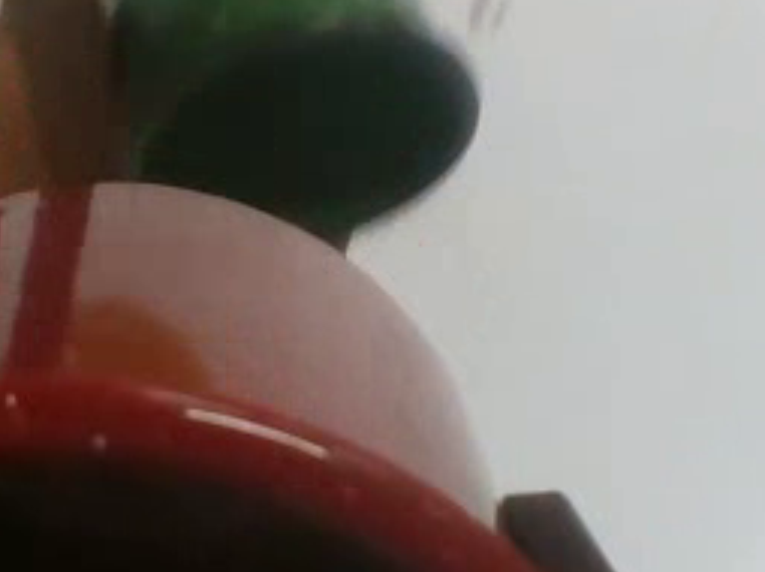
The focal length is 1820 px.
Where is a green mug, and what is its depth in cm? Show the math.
Position in the image: (293, 91)
Endpoints: (125, 71), (418, 20)
Span in the image = √((418 − 125)² + (71 − 20)²) = 297 px
Physical span ≈ 7.0 cm
Depth = focal length × physical span ÷ span in the image = 1820 × 7.0 ÷ 297 = 42.9 cm
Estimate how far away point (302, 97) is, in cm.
46.1
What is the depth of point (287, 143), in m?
0.470
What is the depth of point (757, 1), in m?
0.581
